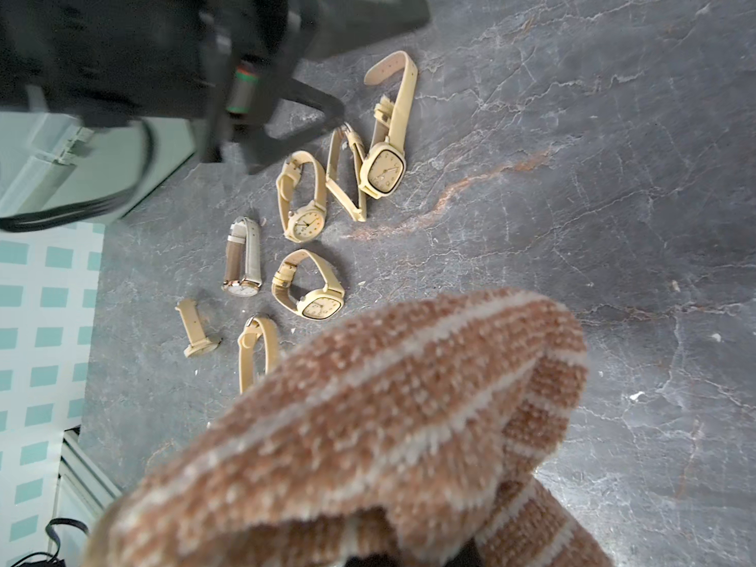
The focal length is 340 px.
Operator: Now determine: the dial at (x=386, y=169) or the brown striped cloth at (x=448, y=403), which is farther from the camera?
Robot: the dial
Operator: Do you know how wide the watch at (x=322, y=303) is in m? A rough figure will do.
Robot: 0.05 m
Operator: Tell me how far into the scene the watch at (x=322, y=303) sits, measured from the camera. (in m) A rough figure will do.
Robot: 0.29 m
